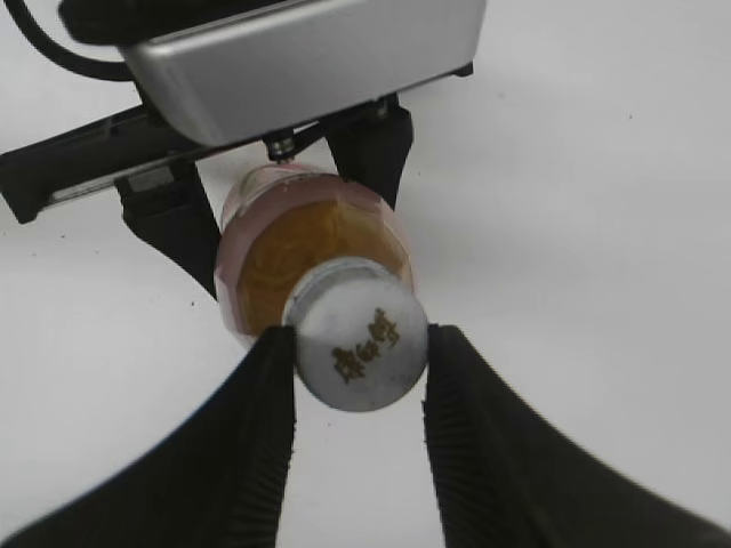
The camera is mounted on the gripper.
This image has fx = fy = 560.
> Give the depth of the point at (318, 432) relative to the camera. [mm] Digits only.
345
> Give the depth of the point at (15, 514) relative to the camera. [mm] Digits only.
323
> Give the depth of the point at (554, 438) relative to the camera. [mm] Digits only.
78
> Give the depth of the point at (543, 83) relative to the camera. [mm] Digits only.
322
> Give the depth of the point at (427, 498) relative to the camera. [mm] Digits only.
371
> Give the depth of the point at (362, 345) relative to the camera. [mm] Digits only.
96
